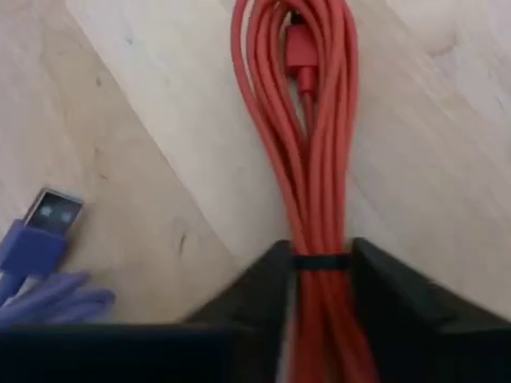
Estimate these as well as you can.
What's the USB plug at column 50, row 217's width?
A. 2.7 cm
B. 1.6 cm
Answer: B.
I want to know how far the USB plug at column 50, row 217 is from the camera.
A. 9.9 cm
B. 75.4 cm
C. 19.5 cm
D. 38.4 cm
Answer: A.
